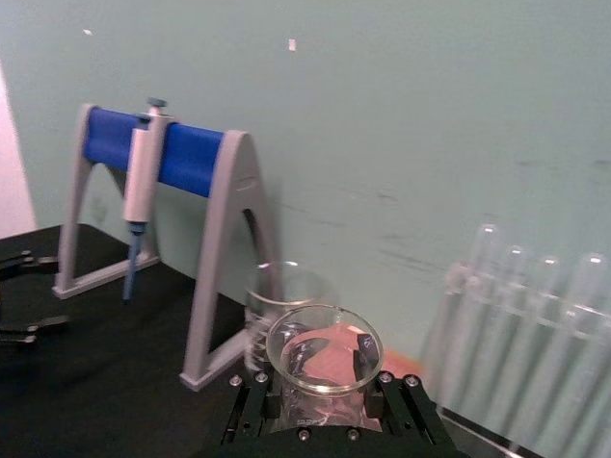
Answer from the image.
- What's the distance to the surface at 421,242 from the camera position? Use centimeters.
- I'd say 38.5 cm.
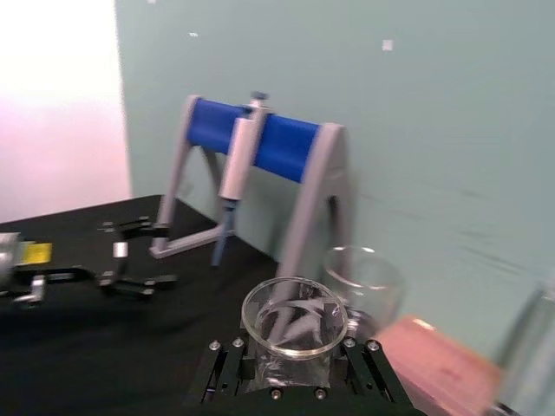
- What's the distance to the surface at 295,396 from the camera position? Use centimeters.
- I'd say 10.3 cm.
